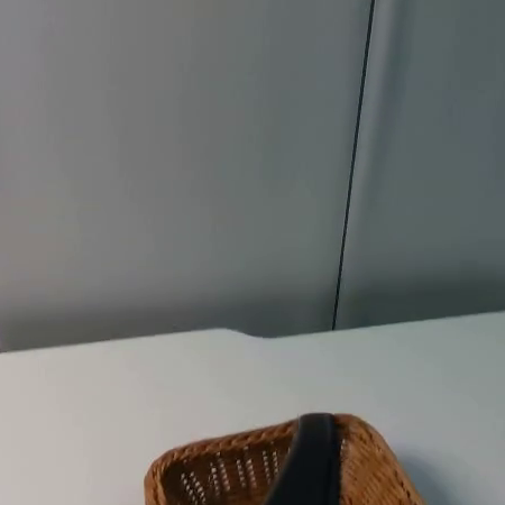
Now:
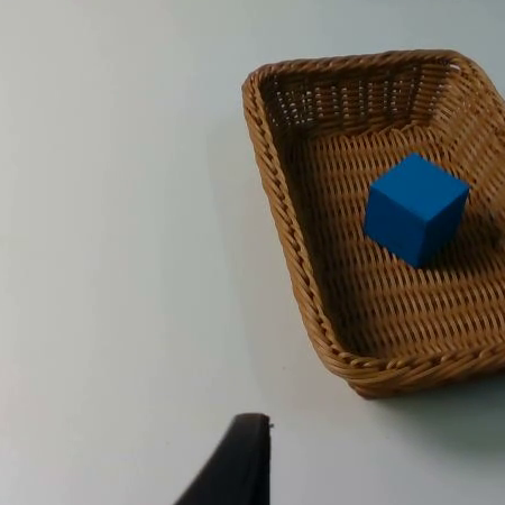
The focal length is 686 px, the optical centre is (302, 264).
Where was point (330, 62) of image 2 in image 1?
[232, 440]
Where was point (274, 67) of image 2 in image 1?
[177, 454]
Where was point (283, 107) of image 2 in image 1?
[188, 488]
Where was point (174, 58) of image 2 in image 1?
[77, 428]
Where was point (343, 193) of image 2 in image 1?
out of view
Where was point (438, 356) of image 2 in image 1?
out of view
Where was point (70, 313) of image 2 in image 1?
out of view
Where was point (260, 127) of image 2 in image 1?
out of view
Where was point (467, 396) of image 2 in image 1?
out of view
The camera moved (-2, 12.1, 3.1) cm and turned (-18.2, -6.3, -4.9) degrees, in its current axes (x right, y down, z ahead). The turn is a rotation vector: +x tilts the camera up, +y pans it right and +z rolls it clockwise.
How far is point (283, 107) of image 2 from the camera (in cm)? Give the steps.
Same point in image 1: (188, 488)
Lens distortion: small
With the camera's turn undone = (188, 488) rotated by (18.2, 6.3, 4.9) degrees = (260, 255)
Parallax in y = 255 - 107 = 148 px
Pixels from centre = 255 - 264 = -9 px
Depth = (focal length * move down - pixels from centre * move ahead) / parallax = (686 * 12.1 - (-9) * 3.1) / 148 = (8300.6 - (-27.9)) / 148 = 8328.5 / 148 = 56.3 cm
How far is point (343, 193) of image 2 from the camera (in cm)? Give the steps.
Same point in image 1: out of view, so can't triangulate
Depth ≈ 54.7 cm
